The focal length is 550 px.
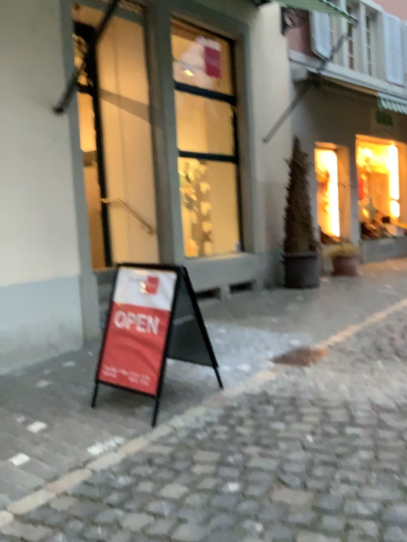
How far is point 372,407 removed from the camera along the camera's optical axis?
343 cm

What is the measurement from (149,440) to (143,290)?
101 centimetres

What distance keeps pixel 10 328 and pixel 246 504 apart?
3040mm

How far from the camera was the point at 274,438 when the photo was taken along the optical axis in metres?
3.17

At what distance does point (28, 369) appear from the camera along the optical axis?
4661 millimetres

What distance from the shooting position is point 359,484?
2512 millimetres

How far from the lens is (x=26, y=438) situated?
137 inches

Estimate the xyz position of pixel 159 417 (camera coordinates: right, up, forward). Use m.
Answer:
(-0.30, -0.99, 3.69)

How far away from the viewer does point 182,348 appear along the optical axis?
13.3ft

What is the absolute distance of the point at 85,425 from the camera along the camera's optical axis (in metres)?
3.61

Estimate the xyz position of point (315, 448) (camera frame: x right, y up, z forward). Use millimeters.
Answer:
(602, -954, 2954)

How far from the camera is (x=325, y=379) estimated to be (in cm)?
411

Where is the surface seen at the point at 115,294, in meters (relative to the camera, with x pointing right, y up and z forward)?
(-0.63, -0.17, 3.94)

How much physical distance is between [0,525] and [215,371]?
79.7 inches

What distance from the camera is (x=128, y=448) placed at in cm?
324
